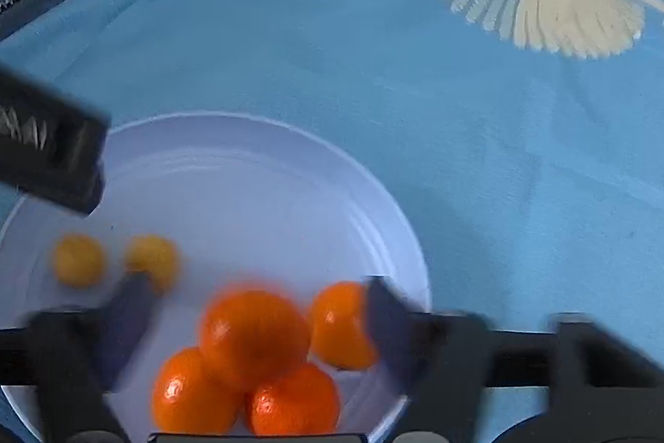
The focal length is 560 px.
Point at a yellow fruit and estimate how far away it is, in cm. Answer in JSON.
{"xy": [78, 258], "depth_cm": 22.9}
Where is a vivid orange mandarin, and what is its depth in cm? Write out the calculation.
Location: (255, 335)
Edge pixels: (204, 357), (299, 311)
Apparent span = √((299 - 204)² + (357 - 311)²) = 106 px
Real span ≈ 3.7 cm
Distance from the camera = focal length · real span / apparent span = 560 · 3.7 / 106 = 19.5 cm
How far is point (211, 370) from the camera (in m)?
0.188
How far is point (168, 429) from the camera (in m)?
0.183
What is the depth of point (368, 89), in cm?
33.9
